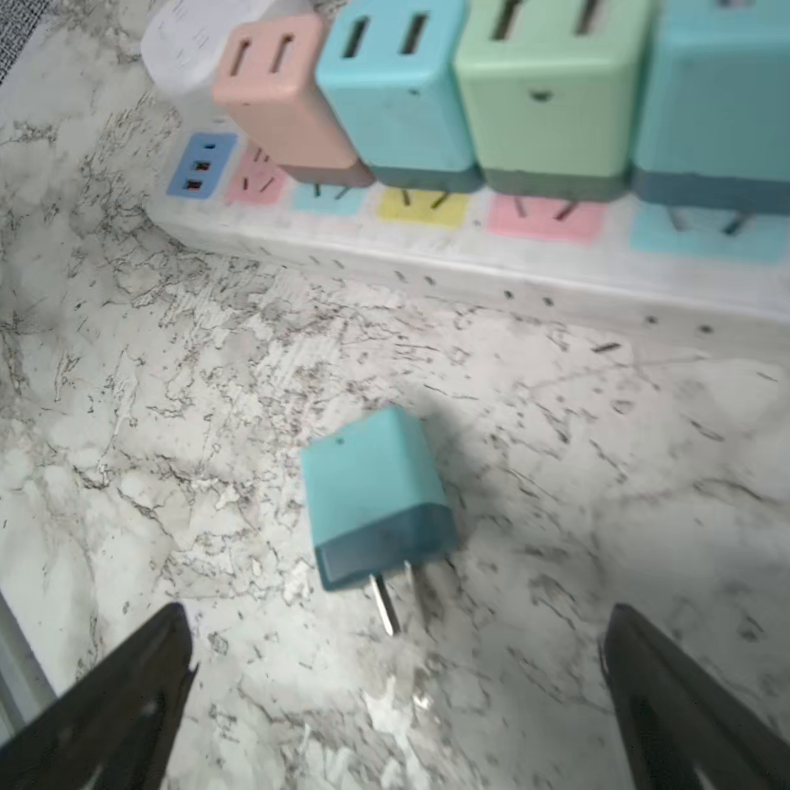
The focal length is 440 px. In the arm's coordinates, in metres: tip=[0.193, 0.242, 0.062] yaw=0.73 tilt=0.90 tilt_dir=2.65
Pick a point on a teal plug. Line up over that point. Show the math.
Teal plug: at (394, 89)
Going straight down, the gripper lands at: (472, 613)
Gap right in the image ~ 0.006 m, ignoring height (the point only appears left of the landing spot because of the viewpoint)
Gap up in the image ~ 0.122 m
Image right, in the arm's axes = (cos(yaw), sin(yaw)) = (cos(0.73), sin(0.73)) = (0.745, 0.667)
Image up, in the arm's axes = (-sin(yaw), cos(yaw)) = (-0.667, 0.745)
Move = gap right * image right + gap up * image up = 0.006 * (0.745, 0.667) + 0.122 * (-0.667, 0.745) = (-0.077, 0.095) m
Goal = tip + move = (0.193, 0.242) + (-0.077, 0.095) = (0.116, 0.337) m
Length of the move = sqrt((-0.077)**2 + 0.095**2) = 0.122 m
Lined up before moving (within 0.02 m)? 0.122 >= 0.02, so no
